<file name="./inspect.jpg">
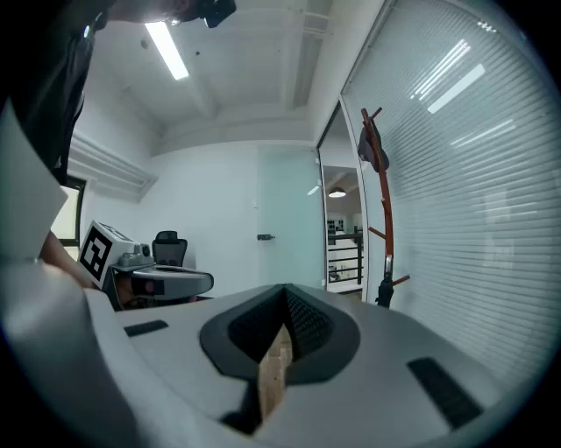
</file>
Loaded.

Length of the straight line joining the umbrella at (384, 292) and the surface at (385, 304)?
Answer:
Roughly 0.2 ft.
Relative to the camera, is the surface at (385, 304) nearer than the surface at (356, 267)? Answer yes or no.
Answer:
Yes.
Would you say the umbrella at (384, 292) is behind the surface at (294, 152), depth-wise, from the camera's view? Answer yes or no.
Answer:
No.
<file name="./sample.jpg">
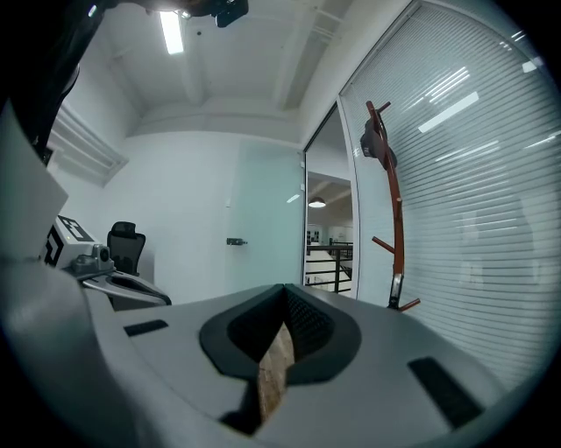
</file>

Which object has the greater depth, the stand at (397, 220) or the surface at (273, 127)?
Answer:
The surface at (273, 127).
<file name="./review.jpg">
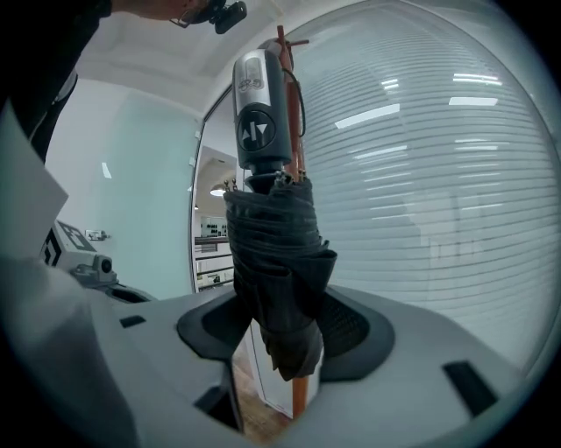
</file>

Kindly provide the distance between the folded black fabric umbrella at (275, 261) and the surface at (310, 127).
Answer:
Roughly 1.3 ft.
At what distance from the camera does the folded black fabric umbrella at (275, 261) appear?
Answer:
Roughly 0.2 ft.
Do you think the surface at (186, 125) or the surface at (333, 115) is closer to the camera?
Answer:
The surface at (333, 115).
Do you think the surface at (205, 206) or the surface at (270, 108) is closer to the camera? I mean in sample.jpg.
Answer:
The surface at (205, 206).
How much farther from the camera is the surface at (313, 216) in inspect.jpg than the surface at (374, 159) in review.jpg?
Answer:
4.9 ft.
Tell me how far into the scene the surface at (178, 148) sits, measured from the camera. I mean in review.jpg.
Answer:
Roughly 3.2 ft.
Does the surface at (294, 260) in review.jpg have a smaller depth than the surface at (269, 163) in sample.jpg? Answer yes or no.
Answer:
Yes.
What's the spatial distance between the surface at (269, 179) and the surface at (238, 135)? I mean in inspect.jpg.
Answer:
Roughly 3.3 ft.
